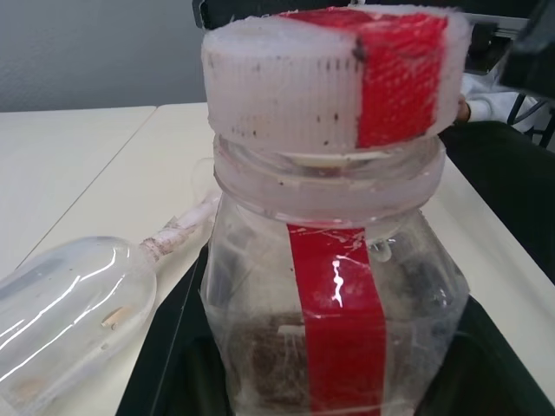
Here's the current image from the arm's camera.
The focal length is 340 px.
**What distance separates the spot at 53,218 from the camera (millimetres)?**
321

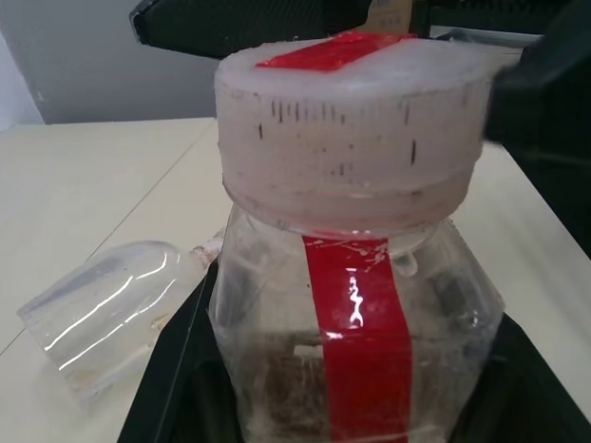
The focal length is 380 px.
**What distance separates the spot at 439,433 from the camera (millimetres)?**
63

